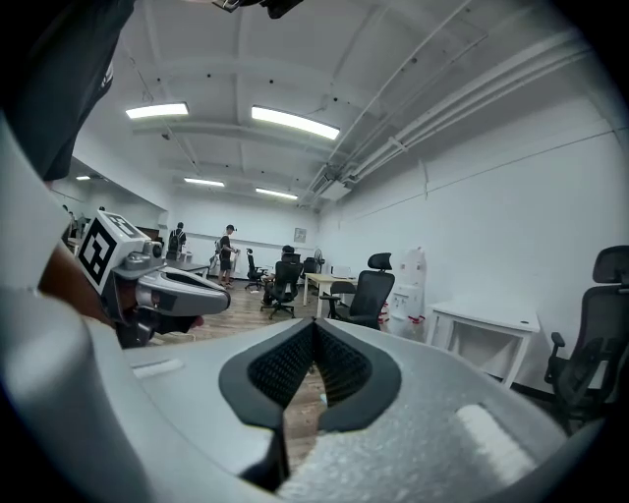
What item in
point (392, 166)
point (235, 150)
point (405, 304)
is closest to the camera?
point (405, 304)

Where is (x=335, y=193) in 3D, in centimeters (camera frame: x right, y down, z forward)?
(54.2, -136.5, 352.2)

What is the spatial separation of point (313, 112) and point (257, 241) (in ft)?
13.659

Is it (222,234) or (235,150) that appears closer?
(235,150)

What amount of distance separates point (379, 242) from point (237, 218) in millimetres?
4610

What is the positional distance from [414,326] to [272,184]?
4.415 m

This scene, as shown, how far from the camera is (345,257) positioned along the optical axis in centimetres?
352.2

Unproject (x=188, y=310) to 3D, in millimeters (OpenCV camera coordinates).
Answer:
(-131, 65, 120)

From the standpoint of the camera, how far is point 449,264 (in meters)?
1.319

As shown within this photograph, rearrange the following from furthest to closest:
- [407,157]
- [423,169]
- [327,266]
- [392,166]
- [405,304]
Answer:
[327,266] → [392,166] → [407,157] → [423,169] → [405,304]

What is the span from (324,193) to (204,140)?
3.163 m

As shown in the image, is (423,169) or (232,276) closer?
(423,169)

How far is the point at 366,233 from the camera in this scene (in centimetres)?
291.0

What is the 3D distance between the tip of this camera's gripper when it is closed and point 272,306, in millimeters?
2997

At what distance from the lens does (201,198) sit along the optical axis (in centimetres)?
445.7

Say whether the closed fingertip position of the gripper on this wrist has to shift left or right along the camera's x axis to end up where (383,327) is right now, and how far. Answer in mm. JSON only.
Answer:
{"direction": "right", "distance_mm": 729}

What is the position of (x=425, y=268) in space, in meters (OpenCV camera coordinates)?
(1.408, 0.261, 1.613)

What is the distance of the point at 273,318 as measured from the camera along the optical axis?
2.308 metres

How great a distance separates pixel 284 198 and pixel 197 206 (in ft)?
10.518

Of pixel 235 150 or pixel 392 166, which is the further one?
pixel 235 150

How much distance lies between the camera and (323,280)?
246.4 centimetres

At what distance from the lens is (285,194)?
3.975m

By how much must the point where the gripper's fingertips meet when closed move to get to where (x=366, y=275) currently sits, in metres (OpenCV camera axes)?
(0.589, 0.252, 1.475)

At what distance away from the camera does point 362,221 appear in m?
3.076

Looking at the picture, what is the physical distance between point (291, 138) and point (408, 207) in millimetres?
2410

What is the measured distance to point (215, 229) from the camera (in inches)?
181.73

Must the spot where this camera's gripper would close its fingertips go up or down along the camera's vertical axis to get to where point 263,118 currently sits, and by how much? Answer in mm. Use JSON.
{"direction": "up", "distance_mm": 1693}
